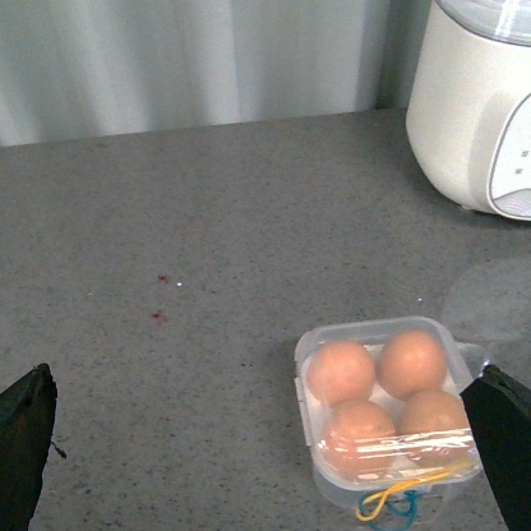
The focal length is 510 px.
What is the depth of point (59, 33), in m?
0.606
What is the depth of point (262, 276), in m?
0.464
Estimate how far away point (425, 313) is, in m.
0.414
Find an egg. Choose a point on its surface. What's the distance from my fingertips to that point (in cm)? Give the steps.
Where the fingertips would meet: pixel (258, 384), depth ≈ 10.2 cm
Egg: pixel (411, 359), depth ≈ 31.1 cm
Forward = object depth - fingertip depth = 31.1 - 10.2 = 20.9 cm
Right of the fingertips ≈ 11.3 cm
Down from the fingertips ≈ 2.9 cm
Straight-line distance = √(forward² + right² + down²) = √(20.9² + 11.3² + 2.9²) = 23.9 cm
